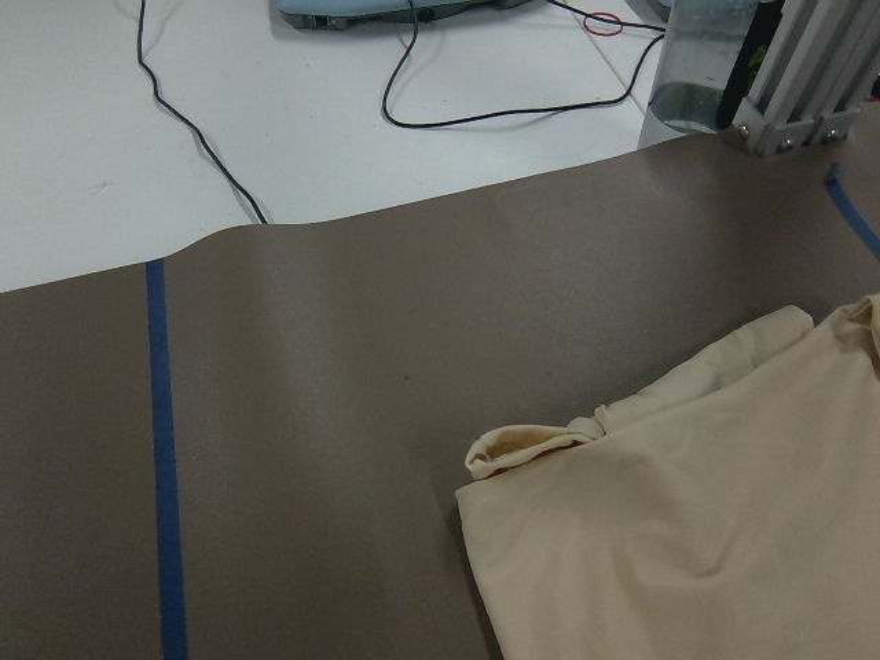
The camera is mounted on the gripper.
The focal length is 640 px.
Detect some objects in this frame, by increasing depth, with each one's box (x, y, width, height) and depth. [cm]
1. beige folded cloth: [456, 296, 424, 364]; 28.3 cm
2. clear plastic container: [639, 0, 120, 147]; 39.9 cm

